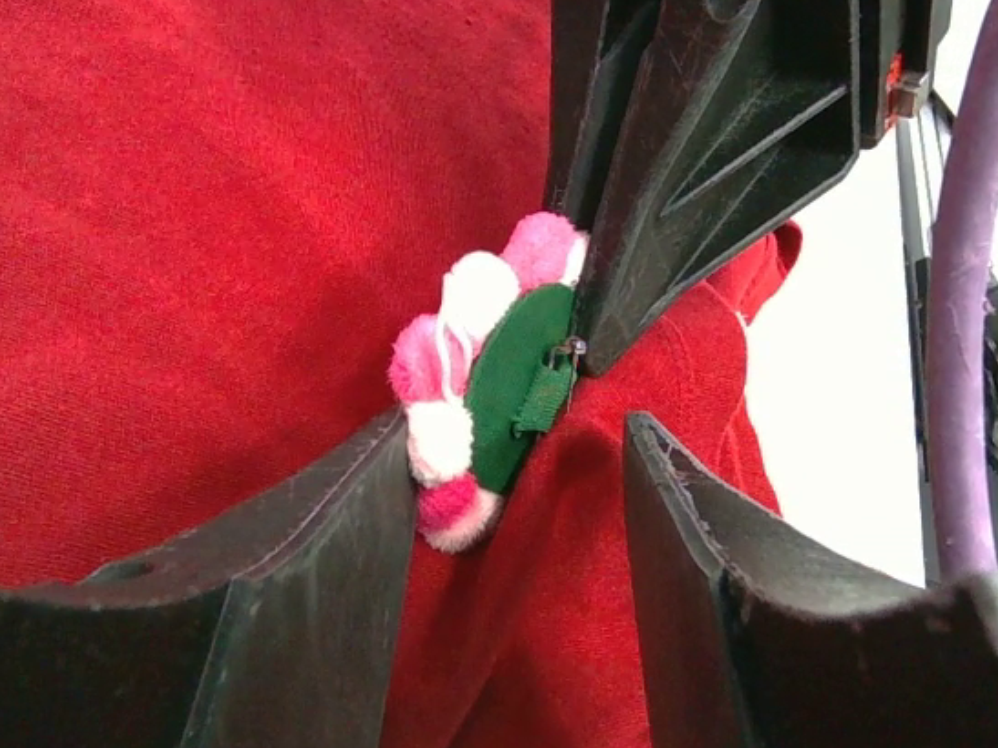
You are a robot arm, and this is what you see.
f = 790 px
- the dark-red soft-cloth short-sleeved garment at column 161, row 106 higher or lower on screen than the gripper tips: higher
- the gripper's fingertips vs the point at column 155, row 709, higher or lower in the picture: higher
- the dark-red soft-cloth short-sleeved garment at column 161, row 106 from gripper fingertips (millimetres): 94
